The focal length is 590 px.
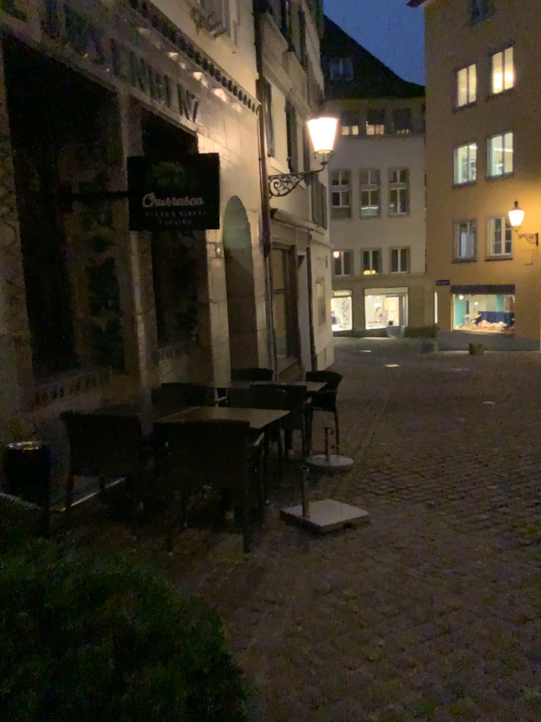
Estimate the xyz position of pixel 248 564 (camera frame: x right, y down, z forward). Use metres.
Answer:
(-0.12, 1.16, 3.27)

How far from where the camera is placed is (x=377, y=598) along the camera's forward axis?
2.80m

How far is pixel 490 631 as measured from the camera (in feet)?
8.00

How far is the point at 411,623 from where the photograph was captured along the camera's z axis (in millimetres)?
2535

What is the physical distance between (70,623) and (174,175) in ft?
14.3

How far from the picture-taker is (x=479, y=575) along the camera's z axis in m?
2.97

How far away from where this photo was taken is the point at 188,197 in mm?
4832

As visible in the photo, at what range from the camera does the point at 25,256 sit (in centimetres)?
380

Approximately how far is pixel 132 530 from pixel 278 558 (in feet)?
3.36

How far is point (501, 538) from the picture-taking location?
11.3 ft

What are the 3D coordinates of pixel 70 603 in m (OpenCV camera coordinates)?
(-0.35, 0.44, 1.05)

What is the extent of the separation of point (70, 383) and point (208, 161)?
2141 millimetres

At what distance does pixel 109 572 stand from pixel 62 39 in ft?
14.1

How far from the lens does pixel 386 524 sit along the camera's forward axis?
3793 millimetres

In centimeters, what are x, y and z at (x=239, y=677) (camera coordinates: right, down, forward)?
(-7, 74, 136)

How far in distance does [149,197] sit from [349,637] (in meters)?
3.67

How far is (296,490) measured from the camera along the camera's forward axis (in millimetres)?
4676
